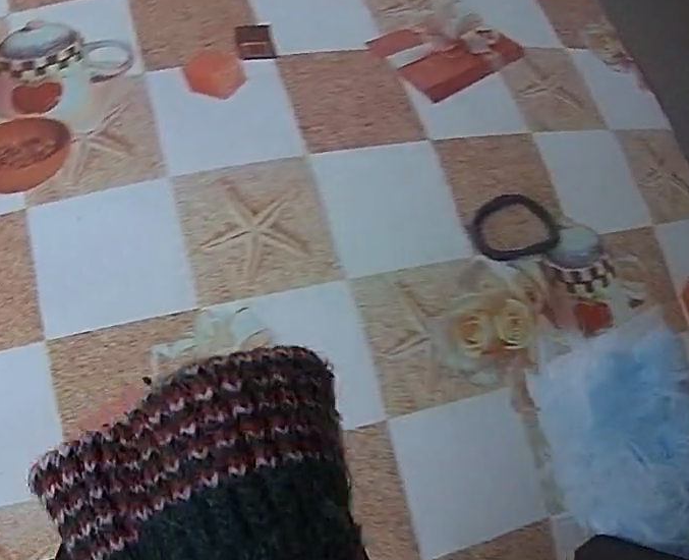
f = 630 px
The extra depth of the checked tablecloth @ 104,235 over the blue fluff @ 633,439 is 11.0 cm.
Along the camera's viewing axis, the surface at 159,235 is 26.1 cm out.
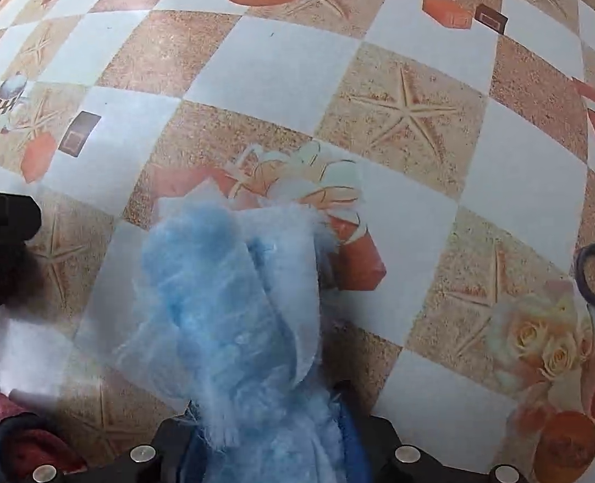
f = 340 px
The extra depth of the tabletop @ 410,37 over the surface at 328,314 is 2.2 cm.
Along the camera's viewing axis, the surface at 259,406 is 9.0 cm out.
